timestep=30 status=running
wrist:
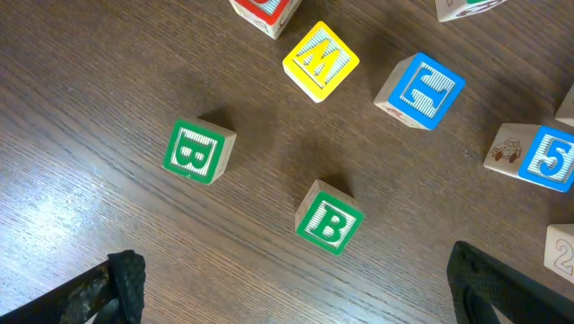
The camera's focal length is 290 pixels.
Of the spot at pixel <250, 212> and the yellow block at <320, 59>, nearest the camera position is the yellow block at <320, 59>.
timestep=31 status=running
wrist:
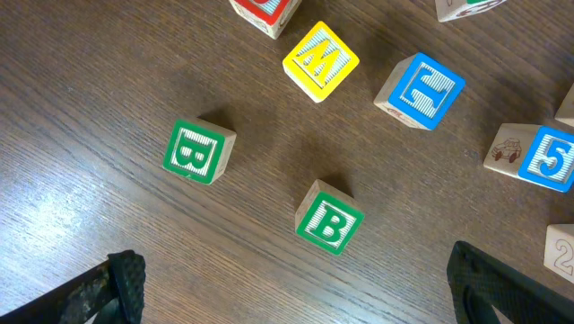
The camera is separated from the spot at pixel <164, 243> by 207 millimetres.
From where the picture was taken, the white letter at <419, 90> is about 152 millimetres away.
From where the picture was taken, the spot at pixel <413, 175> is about 192 millimetres away.
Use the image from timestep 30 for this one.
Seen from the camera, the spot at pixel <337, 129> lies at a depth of 189 millimetres.
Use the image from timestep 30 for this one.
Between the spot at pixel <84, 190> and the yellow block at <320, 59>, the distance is 183 millimetres.
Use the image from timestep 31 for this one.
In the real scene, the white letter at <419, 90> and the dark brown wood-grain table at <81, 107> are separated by 212 millimetres, point to point.
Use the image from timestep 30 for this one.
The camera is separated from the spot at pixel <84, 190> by 203 millimetres.
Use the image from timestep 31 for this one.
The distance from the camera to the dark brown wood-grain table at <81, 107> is 194 millimetres.
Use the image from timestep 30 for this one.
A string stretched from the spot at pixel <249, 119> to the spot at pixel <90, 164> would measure 115 millimetres.
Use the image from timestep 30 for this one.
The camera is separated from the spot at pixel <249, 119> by 191 millimetres.
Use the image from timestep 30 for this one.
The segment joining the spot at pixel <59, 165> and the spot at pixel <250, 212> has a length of 137 millimetres.
